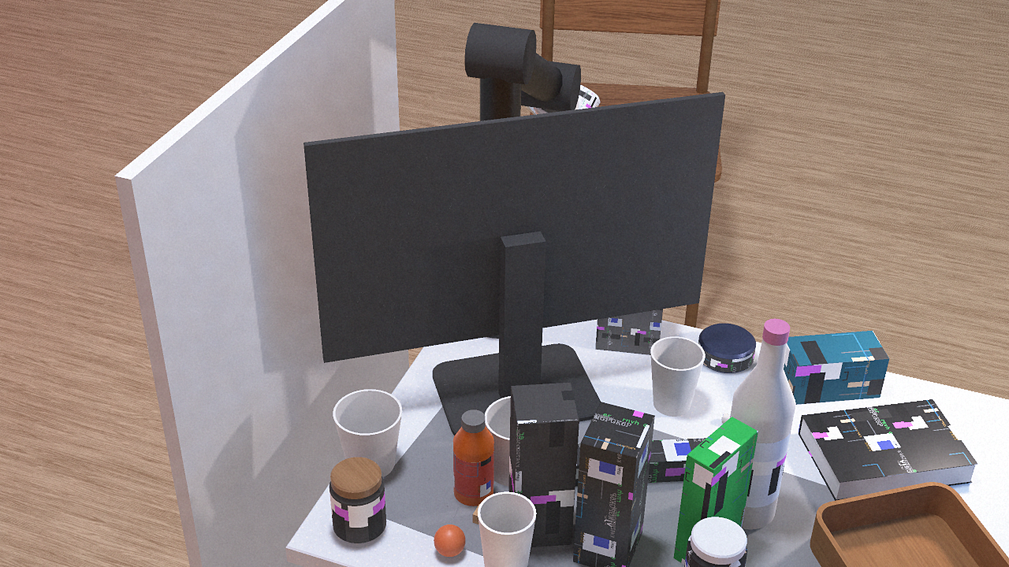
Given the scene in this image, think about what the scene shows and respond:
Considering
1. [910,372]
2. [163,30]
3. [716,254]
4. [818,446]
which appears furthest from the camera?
[163,30]

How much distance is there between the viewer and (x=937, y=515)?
1.670 meters

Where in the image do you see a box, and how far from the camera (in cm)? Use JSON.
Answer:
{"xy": [835, 367], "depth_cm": 181.7}

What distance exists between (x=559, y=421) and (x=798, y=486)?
1.337 ft

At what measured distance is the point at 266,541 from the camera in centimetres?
186.5

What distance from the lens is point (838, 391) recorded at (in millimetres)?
1846

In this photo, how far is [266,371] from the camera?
1744 mm

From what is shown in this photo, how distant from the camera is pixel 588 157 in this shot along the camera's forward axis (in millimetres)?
1657

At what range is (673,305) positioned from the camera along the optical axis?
72.56 inches

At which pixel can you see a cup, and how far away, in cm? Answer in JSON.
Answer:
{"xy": [369, 419], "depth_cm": 174.0}

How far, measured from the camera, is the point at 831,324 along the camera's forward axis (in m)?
3.134

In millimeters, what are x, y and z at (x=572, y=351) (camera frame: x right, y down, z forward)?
(102, 102, 1927)

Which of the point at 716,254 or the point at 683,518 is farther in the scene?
the point at 716,254

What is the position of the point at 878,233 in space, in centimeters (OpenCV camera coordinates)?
(100.9, -13.5, 346.3)

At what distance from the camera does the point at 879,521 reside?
1660 millimetres

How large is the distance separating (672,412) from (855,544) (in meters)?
0.319

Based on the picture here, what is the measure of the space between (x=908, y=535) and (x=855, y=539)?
7.0cm

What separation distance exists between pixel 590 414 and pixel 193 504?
55.5 centimetres

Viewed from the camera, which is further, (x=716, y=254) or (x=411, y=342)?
(x=716, y=254)
